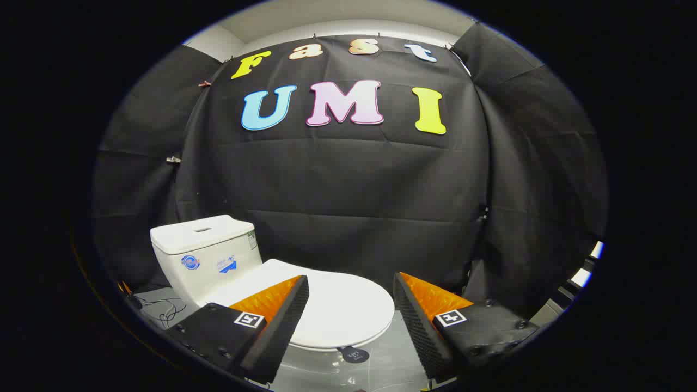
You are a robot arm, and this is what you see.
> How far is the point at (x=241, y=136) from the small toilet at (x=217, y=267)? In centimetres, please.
75.2 cm
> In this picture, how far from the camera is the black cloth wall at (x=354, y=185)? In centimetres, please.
73.0 cm
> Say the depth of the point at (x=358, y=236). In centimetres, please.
74.6 cm
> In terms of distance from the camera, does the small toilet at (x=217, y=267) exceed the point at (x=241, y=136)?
no
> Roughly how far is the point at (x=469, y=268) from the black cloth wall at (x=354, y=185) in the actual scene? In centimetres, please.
78.4 cm
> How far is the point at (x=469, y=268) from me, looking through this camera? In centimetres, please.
74.9 cm
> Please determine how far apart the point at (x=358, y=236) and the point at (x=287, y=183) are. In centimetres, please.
40.2 cm
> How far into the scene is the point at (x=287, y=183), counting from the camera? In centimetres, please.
73.5 cm
